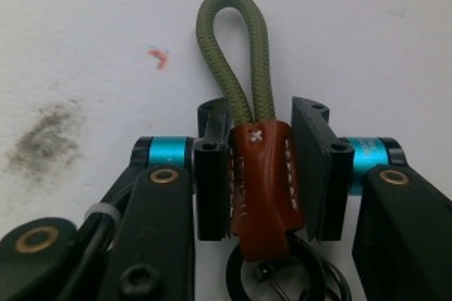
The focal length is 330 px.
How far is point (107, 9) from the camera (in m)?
0.15
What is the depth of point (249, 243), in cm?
8.3
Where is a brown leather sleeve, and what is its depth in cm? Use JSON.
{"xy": [255, 160], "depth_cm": 9.0}
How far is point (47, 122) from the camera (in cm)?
12.7
